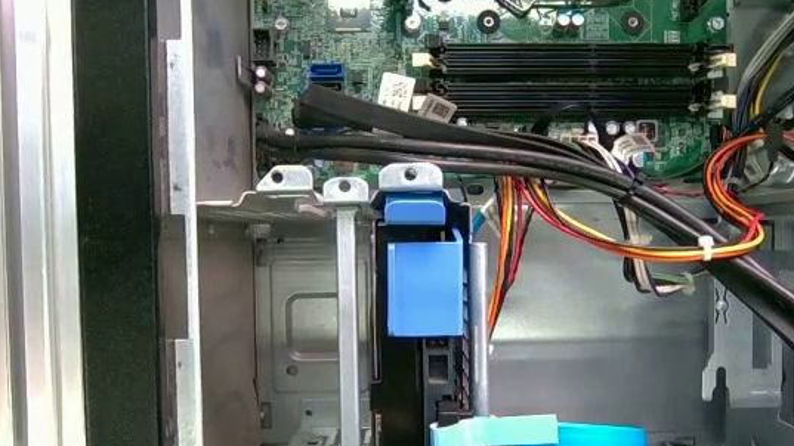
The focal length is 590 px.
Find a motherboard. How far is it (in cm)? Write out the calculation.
Pixel: (499, 11)
Endpoints: (255, 38), (725, 38)
Size in the image = 725 - 255 = 470 px
Actual size: about 24.1 cm
Distance = focal length * actual size / size in the image = 590 * 24.1 / 470 = 30.3 cm
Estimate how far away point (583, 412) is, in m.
0.320
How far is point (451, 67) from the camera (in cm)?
29.1
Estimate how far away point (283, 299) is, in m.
0.312
